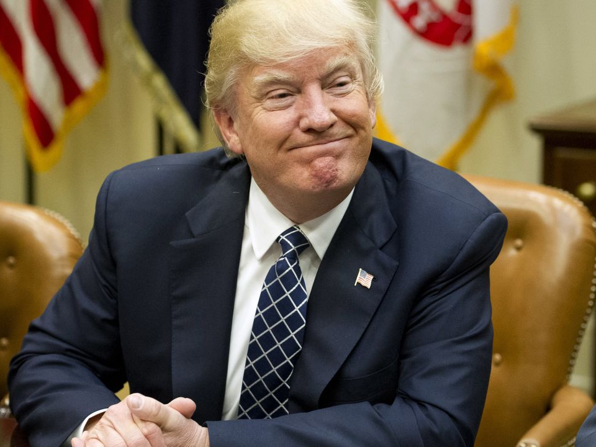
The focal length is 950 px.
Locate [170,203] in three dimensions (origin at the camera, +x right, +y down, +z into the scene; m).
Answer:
(-0.26, -0.04, 1.96)

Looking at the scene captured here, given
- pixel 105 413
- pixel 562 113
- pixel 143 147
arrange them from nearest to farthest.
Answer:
pixel 105 413 → pixel 562 113 → pixel 143 147

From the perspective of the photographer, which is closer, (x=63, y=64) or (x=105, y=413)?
(x=105, y=413)

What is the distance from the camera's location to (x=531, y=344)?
86.2 inches

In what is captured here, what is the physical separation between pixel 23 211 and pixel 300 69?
104cm

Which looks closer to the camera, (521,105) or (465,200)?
(465,200)

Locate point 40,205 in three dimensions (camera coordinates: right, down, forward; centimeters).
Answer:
(-132, -9, 489)

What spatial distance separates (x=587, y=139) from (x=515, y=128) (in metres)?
0.82

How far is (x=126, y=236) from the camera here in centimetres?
193

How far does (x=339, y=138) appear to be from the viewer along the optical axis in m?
1.73

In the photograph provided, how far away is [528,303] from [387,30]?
1555 millimetres

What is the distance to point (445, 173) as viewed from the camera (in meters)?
1.93

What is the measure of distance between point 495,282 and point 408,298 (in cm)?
55

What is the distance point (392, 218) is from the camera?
185cm

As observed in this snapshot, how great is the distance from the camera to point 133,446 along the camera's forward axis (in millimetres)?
1564

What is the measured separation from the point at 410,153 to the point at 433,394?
1.84 feet

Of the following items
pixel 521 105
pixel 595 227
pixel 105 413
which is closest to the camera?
pixel 105 413

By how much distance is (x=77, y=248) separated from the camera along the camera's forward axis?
238cm

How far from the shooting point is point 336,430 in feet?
5.35

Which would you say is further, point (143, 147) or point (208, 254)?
point (143, 147)

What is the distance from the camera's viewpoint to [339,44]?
1.72 metres

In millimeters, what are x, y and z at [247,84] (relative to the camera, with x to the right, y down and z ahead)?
(-94, -259, 1775)

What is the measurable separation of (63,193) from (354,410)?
347cm
